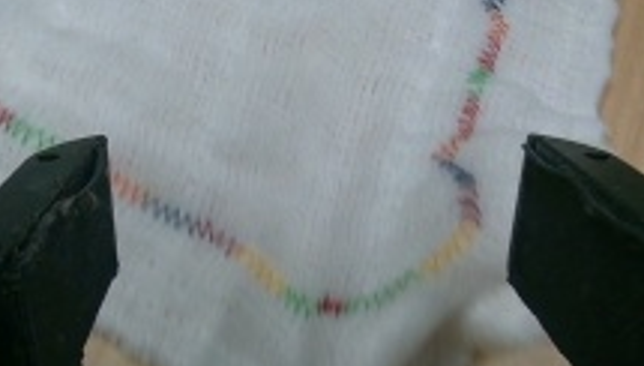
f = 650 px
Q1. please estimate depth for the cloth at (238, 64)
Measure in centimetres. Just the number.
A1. 16

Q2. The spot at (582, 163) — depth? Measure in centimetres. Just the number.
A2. 10

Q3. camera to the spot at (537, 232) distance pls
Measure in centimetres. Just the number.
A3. 10

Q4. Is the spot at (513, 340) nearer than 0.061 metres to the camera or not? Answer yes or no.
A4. no

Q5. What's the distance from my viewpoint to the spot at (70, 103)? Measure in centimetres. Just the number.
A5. 15

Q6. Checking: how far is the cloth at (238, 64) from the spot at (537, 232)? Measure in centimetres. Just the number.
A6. 9

